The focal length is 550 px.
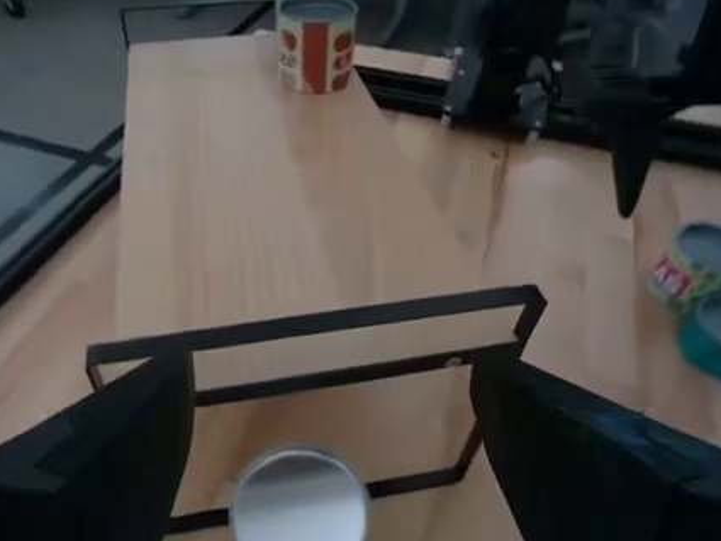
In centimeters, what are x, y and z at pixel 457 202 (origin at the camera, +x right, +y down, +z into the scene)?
(10.1, -7.3, 60.9)

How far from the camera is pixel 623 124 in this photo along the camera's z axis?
343 mm

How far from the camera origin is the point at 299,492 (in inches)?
10.57

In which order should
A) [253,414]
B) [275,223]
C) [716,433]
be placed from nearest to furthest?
[275,223], [253,414], [716,433]

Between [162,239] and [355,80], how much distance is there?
0.244 meters

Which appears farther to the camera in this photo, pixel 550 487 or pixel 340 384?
pixel 340 384

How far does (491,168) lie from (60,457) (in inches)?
25.34

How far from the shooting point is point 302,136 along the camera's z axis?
0.407m

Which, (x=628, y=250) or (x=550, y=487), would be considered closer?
(x=550, y=487)

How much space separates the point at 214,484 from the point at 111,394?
316 millimetres

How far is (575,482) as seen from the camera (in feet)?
0.262

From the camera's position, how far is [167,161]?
372 mm

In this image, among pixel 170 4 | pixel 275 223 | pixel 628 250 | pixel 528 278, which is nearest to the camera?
pixel 275 223

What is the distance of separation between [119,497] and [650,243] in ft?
2.018

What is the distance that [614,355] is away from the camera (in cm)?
47.7

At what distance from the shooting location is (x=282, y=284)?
0.296 metres

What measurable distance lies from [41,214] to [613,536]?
83.70 inches

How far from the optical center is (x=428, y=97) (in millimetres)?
751

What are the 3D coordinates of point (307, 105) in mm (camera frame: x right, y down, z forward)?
(-43, -132, 441)

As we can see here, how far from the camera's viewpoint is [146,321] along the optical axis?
268mm

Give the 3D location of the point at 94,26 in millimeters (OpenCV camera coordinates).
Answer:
(-1535, -1411, 3020)

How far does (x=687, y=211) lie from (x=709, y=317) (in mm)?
203

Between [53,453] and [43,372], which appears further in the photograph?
[43,372]
